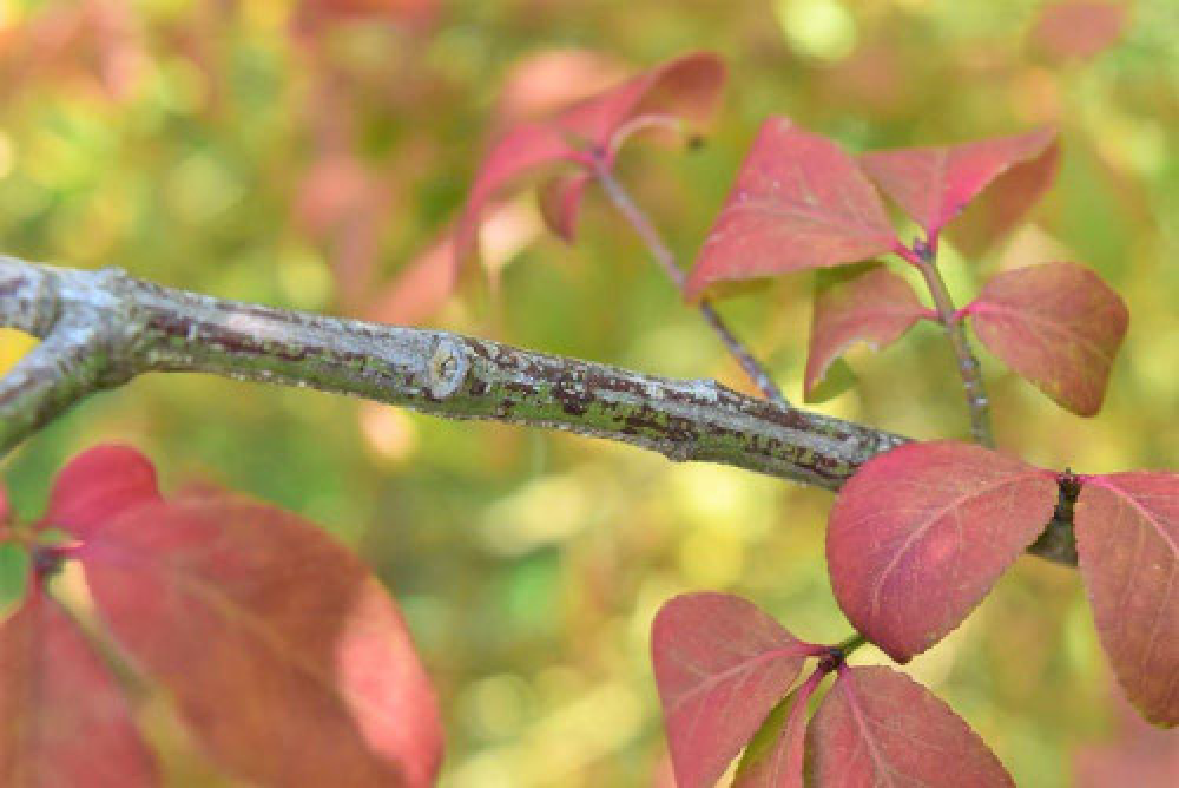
- Estimate the distance between the camera and the crimson leaf near column 930, row 539. Measure in inches. Answer in a sentence.
- From the lens, the crimson leaf near column 930, row 539 is about 10.6 inches away.
- How wide is the smaller twig near column 682, row 279 where the fingers would close on it? Measure in inches. Tell me briefly.
- The smaller twig near column 682, row 279 measures 0.1 inches across.
- Before I pick it up, is the crimson leaf near column 930, row 539 wider than 3 inches?
- No
- How big is the smaller twig near column 682, row 279 along its longest side? Measure in inches. Answer in a sentence.
- Tip to tip, the smaller twig near column 682, row 279 measures about 2.2 inches.
- Where along the depth axis is the smaller twig near column 682, row 279, counting from the camera? Measure in inches. Answer in a sentence.
- Seen from the camera, the smaller twig near column 682, row 279 lies at a depth of 13.2 inches.
- How far is the crimson leaf near column 930, row 539 away from the smaller twig near column 682, row 279? Measure in inches. Answer in a sentence.
- Going straight from the crimson leaf near column 930, row 539 to the smaller twig near column 682, row 279 covers 3.3 inches.
